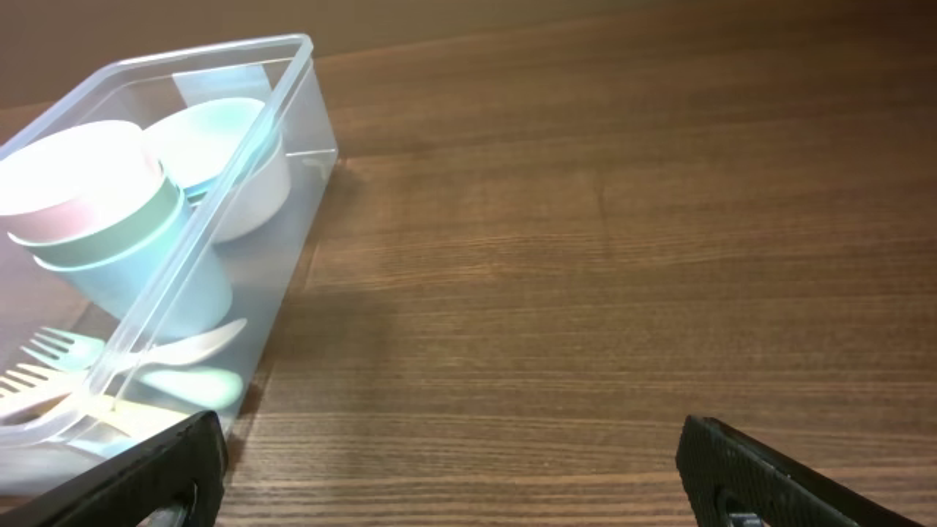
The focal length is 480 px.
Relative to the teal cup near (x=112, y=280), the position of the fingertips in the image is lower.
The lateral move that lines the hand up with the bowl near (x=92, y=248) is 175 mm left.
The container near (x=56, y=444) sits 167 mm from the gripper's fingertips.
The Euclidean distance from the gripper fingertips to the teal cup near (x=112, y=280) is 226 mm.
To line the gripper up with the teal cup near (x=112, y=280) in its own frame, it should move 177 mm left and 35 mm down.
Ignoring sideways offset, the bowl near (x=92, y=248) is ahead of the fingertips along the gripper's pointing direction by 131 mm.
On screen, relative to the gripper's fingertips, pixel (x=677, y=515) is lower.
